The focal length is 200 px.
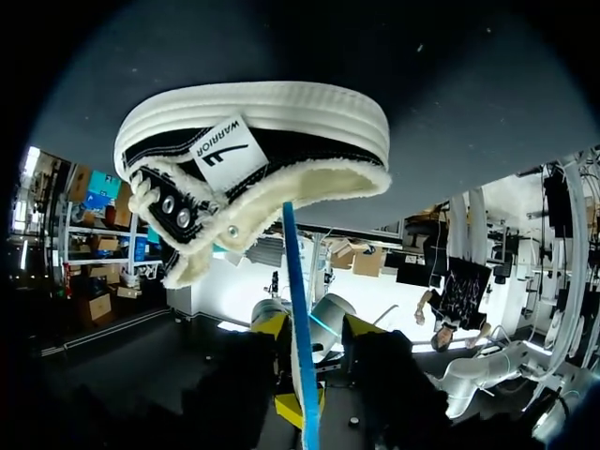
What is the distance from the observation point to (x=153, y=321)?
2.75 m

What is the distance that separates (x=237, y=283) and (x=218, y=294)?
49.8 cm

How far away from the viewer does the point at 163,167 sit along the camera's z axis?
0.10 m

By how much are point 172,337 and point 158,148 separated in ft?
14.07

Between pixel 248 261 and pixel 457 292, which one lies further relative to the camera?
pixel 248 261

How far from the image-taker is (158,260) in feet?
8.47

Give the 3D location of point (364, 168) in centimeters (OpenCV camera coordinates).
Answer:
(2.8, -3.8, 9.9)

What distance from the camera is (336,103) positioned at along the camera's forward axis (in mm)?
87

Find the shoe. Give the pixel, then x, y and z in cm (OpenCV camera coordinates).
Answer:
[254, 159], at (-3.0, -4.1, 9.2)

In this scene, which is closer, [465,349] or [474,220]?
[474,220]

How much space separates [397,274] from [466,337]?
7.878 feet

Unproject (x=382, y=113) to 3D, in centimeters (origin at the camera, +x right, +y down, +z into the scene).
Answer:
(4.3, -7.8, 9.9)

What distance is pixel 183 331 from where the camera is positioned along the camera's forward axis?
311.1cm

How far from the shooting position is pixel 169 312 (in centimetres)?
324.1

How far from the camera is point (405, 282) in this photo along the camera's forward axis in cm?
280.0

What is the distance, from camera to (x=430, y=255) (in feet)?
7.28

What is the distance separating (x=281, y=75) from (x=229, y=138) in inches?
1.84

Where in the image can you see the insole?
[298,310]

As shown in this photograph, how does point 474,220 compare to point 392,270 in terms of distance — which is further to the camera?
point 392,270
